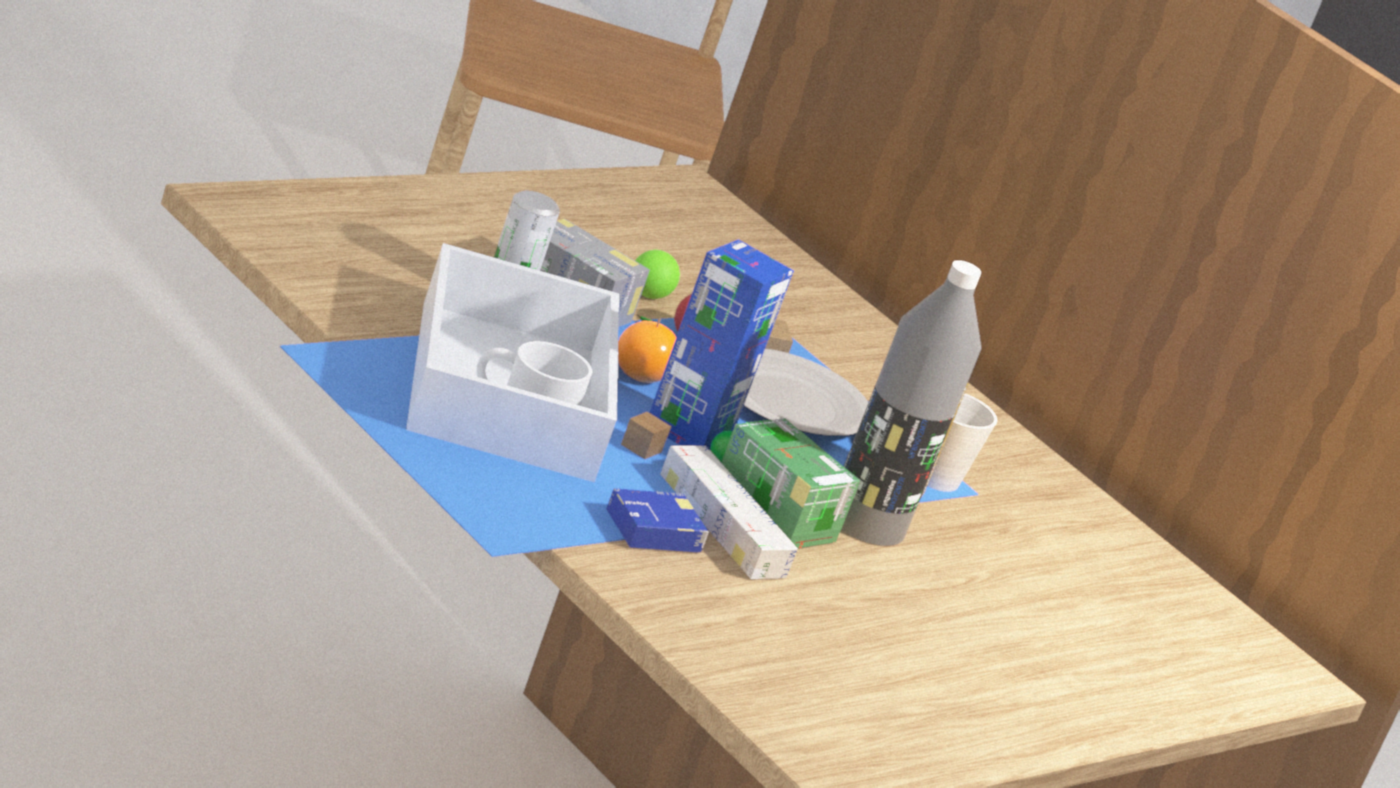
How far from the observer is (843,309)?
4075mm

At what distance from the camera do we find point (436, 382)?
343.7cm

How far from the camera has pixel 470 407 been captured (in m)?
3.450

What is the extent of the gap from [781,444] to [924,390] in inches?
6.32

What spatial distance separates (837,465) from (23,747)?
127.2 cm

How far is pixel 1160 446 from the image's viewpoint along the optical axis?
3845 millimetres

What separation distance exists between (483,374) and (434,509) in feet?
5.155

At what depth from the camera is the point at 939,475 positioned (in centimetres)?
371.6

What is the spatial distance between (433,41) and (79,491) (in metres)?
2.105

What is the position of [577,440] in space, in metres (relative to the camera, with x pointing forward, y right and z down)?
(3.469, -0.125, 0.047)

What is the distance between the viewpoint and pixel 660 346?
369.2cm

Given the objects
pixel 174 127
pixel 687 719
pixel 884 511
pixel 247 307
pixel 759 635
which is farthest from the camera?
pixel 174 127

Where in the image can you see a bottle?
(912,409)

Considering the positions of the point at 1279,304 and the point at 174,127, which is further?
the point at 174,127

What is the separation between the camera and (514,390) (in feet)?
11.303

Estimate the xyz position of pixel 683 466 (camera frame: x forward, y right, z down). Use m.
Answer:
(3.515, -0.017, 0.075)

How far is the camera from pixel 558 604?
4.648m
